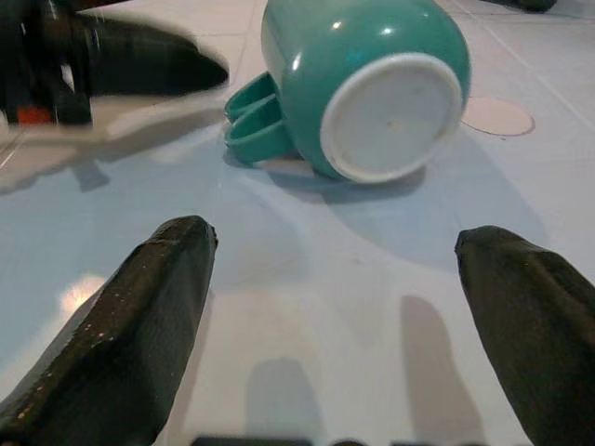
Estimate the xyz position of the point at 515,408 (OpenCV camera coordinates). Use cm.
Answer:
(4.5, 3.9, 7.6)

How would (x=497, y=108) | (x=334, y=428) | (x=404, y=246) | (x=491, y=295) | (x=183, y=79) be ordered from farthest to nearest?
(x=497, y=108), (x=183, y=79), (x=404, y=246), (x=334, y=428), (x=491, y=295)

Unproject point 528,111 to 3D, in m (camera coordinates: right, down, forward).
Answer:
(0.145, -0.068, 0.229)

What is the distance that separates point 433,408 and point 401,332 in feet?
0.081

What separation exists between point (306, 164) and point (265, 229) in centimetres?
4.6

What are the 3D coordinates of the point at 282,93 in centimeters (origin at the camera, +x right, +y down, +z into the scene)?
(-0.6, -4.9, 14.3)

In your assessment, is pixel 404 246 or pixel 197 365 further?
pixel 404 246

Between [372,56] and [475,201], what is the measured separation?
8.8cm

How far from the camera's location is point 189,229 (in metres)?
0.087

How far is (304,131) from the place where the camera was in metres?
0.143

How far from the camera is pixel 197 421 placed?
0.104 meters

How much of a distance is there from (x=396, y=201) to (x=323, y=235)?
4.0 centimetres

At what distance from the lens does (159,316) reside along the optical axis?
0.065m

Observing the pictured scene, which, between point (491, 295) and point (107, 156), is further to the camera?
point (107, 156)

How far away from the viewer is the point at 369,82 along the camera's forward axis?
0.125m

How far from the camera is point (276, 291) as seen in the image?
0.135 metres

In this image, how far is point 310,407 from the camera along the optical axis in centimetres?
10.8

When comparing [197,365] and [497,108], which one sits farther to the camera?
[497,108]

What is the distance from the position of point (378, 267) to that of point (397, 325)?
0.025 metres

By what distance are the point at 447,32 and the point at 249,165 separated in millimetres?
103

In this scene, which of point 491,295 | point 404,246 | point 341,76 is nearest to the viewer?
point 491,295

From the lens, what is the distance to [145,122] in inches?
8.35

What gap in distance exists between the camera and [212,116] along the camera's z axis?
217 mm
